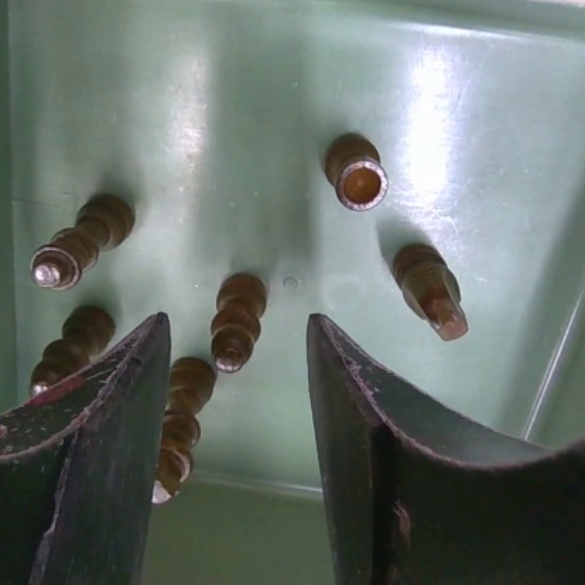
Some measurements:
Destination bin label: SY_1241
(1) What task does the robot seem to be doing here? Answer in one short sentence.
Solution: It seems to be picking small brown parts out of a tray.
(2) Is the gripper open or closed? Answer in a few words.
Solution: The gripper is open.
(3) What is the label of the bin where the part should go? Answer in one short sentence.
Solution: The part should go in the bin labelled SY_1241.
(4) What is the separation between the fingertips and the green tray near (226,77)? Measure in inches. Answer in a sentence.
Solution: The gap from the gripper tips to the green tray near (226,77) is around 2.9 inches.
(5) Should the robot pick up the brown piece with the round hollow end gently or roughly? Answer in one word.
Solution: Gently
